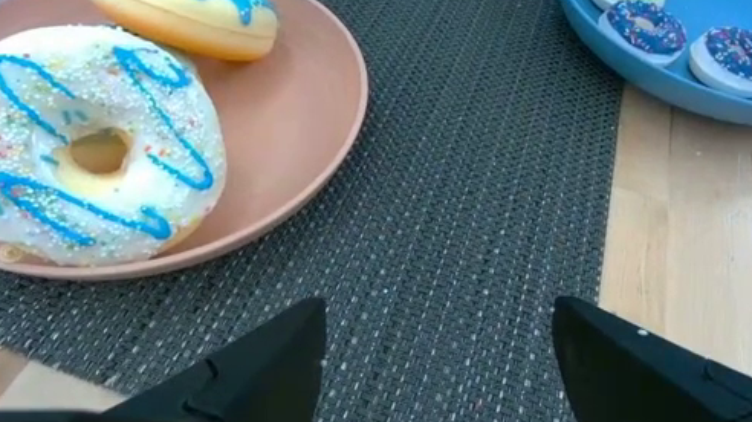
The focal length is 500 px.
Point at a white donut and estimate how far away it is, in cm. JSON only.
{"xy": [75, 100], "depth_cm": 15.1}
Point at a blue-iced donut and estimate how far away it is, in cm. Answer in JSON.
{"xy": [642, 26], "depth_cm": 26.8}
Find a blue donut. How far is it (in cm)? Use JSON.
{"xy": [743, 52], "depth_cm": 26.6}
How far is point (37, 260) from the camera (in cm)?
16.1
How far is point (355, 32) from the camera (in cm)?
27.3
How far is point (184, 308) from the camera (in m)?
0.177
